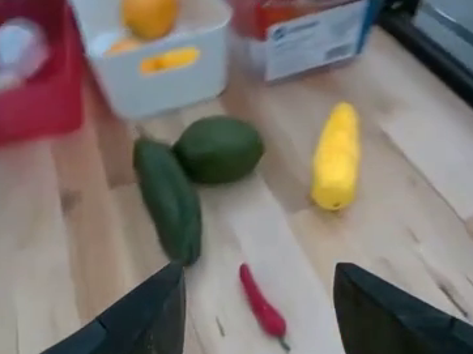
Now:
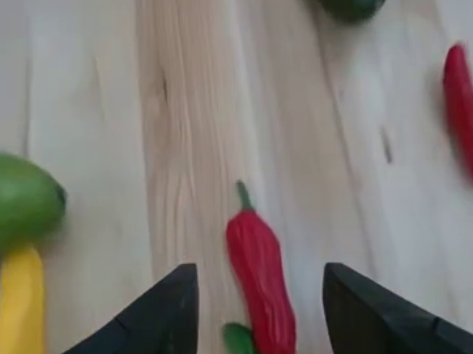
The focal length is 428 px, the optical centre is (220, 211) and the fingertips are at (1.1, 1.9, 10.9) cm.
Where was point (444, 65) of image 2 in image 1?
[239, 277]
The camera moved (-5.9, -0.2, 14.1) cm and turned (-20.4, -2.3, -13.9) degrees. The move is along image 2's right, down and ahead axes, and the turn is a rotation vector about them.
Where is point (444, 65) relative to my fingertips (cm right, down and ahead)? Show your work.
In image 1: (239, 277)
Lens distortion: small
Without the rotation = (239, 277) rotated by (20.4, 2.3, 13.9) degrees = (259, 129)
Parallax in x = 259 - 444 = -185 px
Pixels from centre = 259 - 220 = 39 px
Depth = (focal length × move right - pixels from centre × move ahead) / parallax = (428 × (-5.9) - 39 × 14.1) / (-185) = (-2525.2 - 549.9) / (-185) = -3075.1 / (-185) = 16.6 cm
Right of the camera = (x - centre x) × depth / focal length = (444 - 220) × 16.6 / 428 = 8.7 cm
Down from the camera = (y - centre y) × depth / focal length = (65 - 211) × 16.6 / 428 = -5.7 cm
From the fingertips = (right, down, depth) - fingertips = (8.7, -5.7, 16.6) - (1.1, 1.9, 10.9) = (7.6, -7.6, 5.7) cm
Would closing now pinch that exact spot? no
